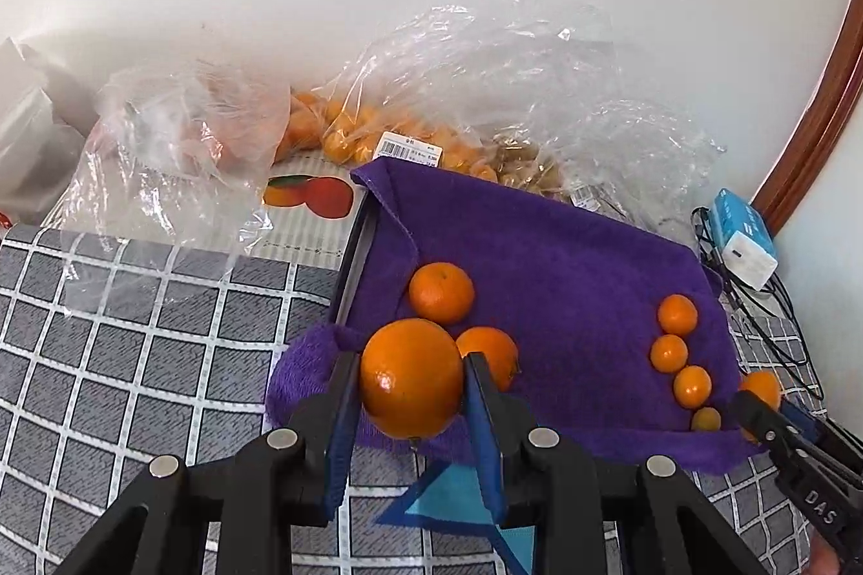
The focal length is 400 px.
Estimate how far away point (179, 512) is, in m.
0.054
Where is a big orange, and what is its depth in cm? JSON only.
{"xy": [411, 372], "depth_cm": 10.2}
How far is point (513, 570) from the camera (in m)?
0.161
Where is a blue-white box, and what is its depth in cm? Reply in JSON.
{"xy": [741, 237], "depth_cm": 37.7}
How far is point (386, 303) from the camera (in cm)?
25.0
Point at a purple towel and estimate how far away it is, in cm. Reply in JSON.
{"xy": [577, 284], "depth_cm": 31.1}
